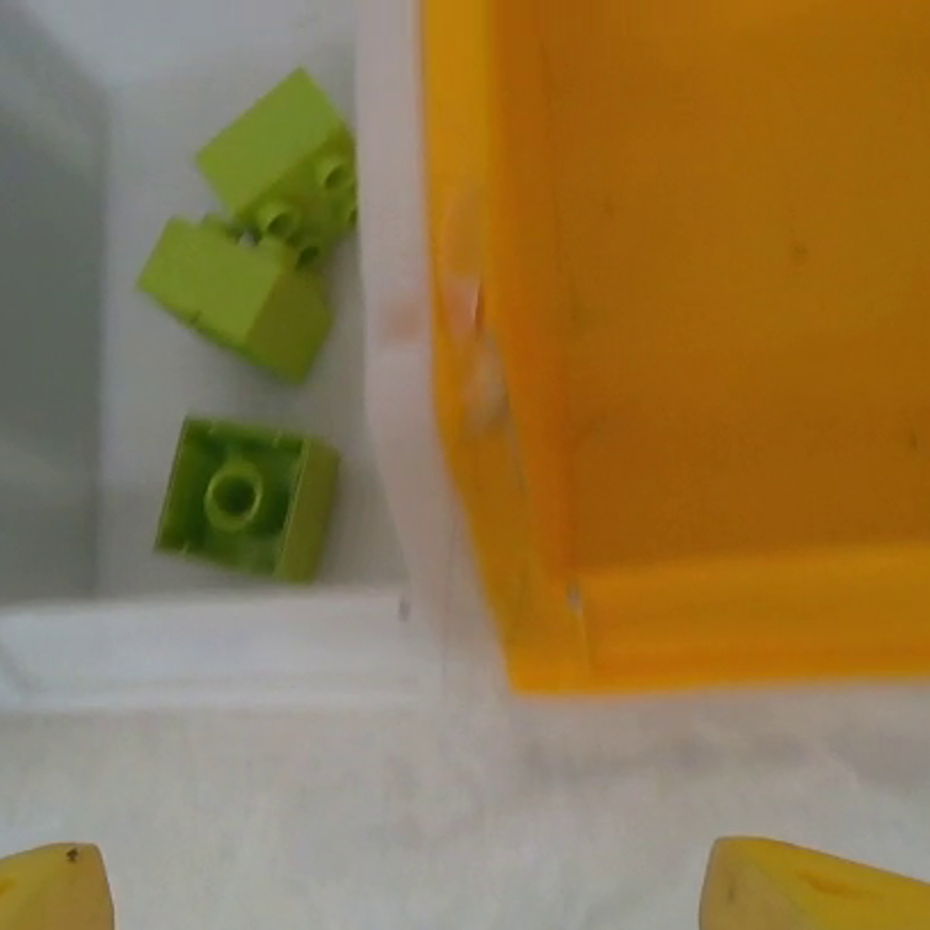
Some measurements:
1. how far is the orange bin at [766, 298] in front of gripper along the direction its pointing
(in cm) Number only.
12
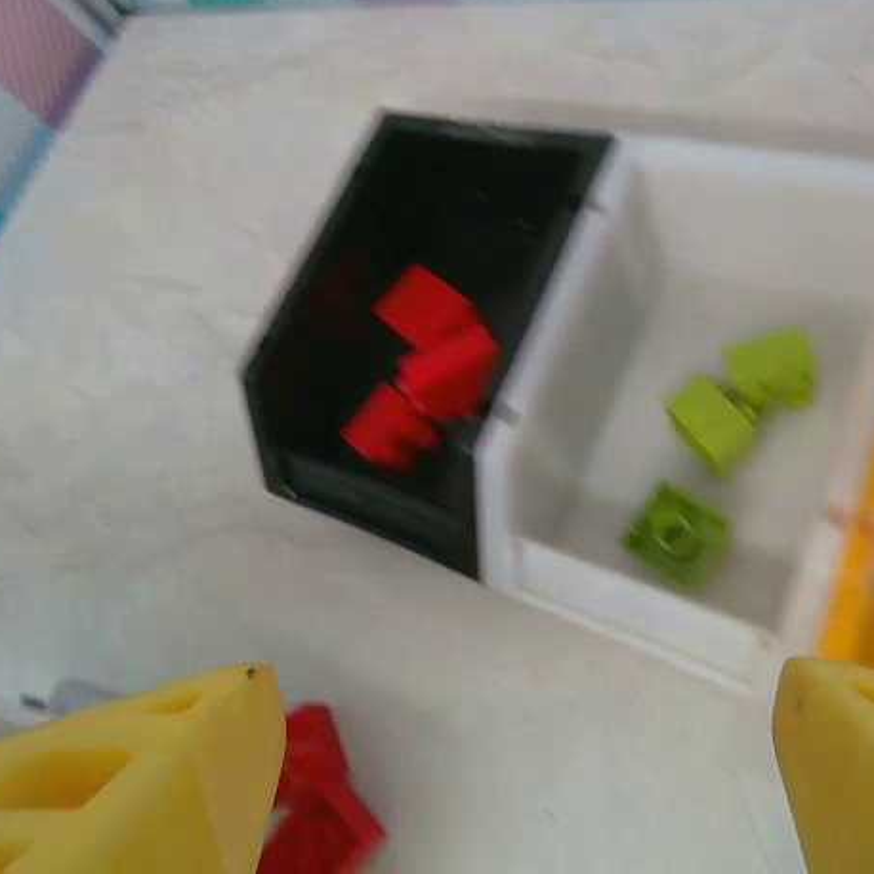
2. how far is the black plastic bin at [304, 369] in front of gripper along the direction its pointing
(in cm) Number only.
24
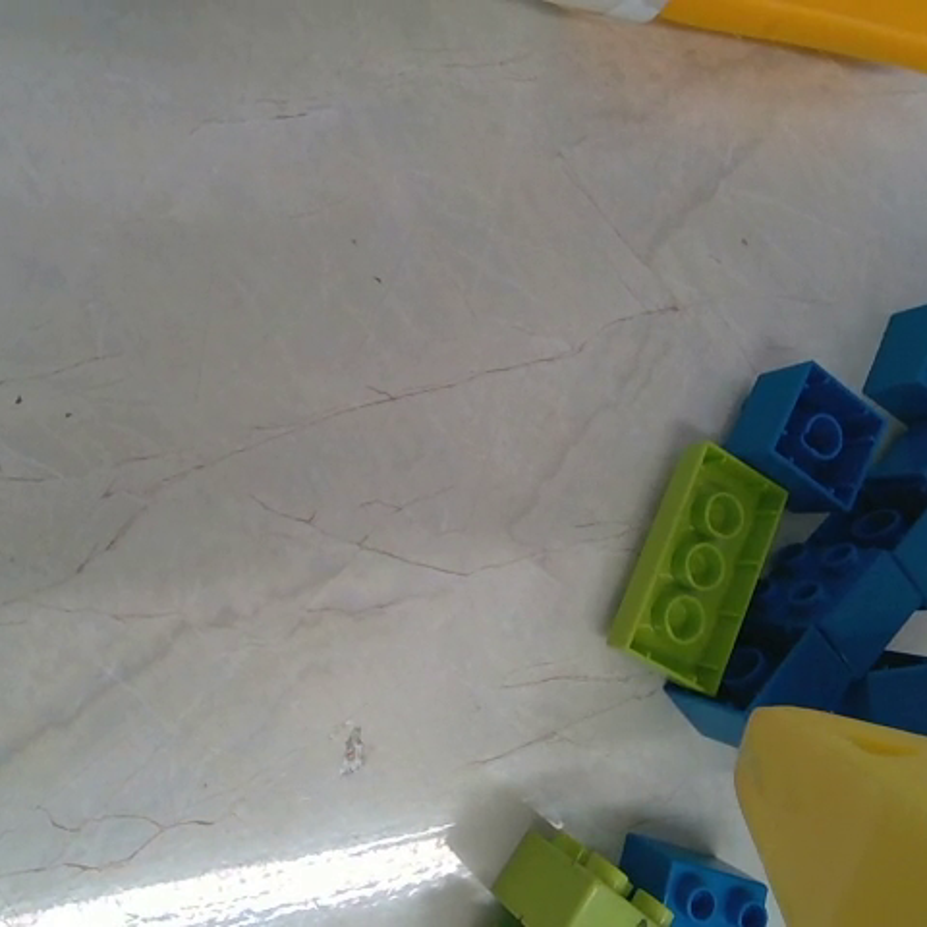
3. how far is the lime brick in front of gripper along the direction its pointing
(in cm) Number only.
11
